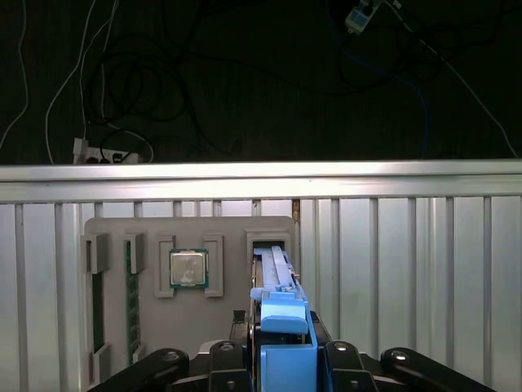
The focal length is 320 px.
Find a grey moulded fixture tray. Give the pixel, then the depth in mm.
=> (232, 230), 317 millimeters
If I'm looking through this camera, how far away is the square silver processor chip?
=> 304 millimeters
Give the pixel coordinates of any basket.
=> not in view
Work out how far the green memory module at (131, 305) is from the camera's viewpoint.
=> 299 millimeters
